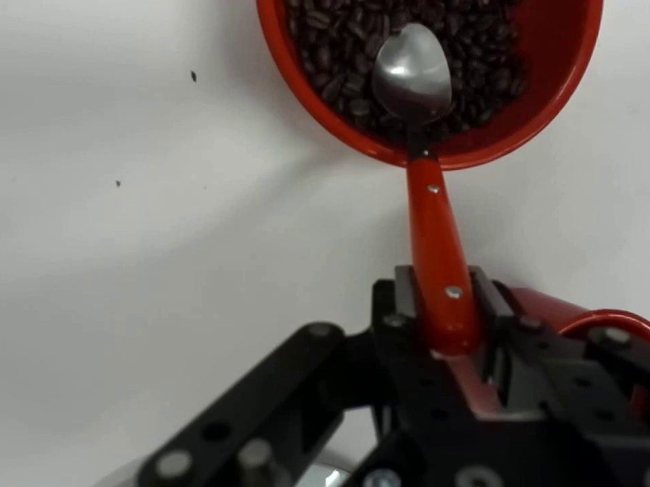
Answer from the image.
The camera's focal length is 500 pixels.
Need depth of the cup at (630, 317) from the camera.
23.1 cm
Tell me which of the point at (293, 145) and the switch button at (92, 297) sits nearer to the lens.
The camera can't see the switch button from here.
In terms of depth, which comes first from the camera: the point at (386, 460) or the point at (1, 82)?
The point at (386, 460)
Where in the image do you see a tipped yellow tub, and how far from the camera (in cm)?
This photo doesn't show any tipped yellow tub.
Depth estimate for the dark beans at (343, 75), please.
23.4 cm
